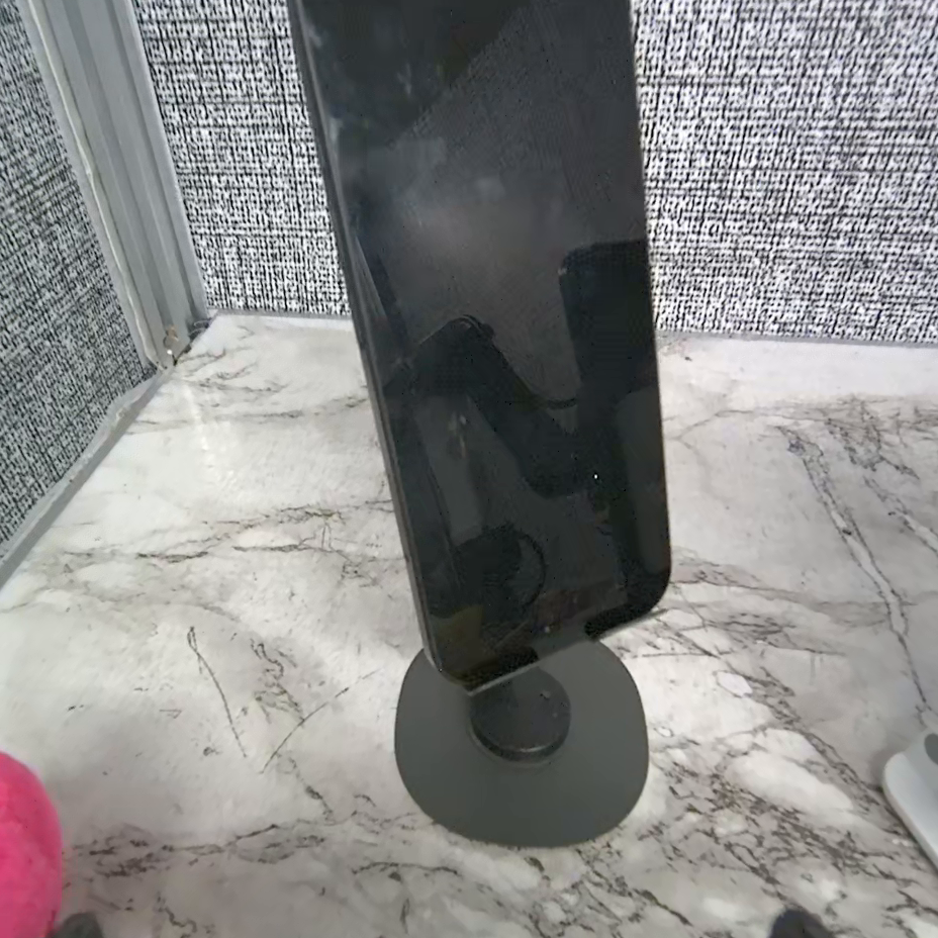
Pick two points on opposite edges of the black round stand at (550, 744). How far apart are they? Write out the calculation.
Physical size ≈ 8.1 cm
Endpoints: (396, 756), (646, 738)
Size in pixels = √((646 − 396)² + (756 − 738)²) = 251 px
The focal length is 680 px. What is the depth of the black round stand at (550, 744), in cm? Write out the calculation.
Distance = focal length × physical size / size in pixels = 680 × 8.1 / 251 = 21.9 cm
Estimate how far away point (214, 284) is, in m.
0.480
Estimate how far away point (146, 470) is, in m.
0.330
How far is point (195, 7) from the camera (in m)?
0.381
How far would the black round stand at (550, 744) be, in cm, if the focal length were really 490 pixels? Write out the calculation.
Distance = focal length × physical size / size in pixels = 490 × 8.1 / 251 = 15.8 cm
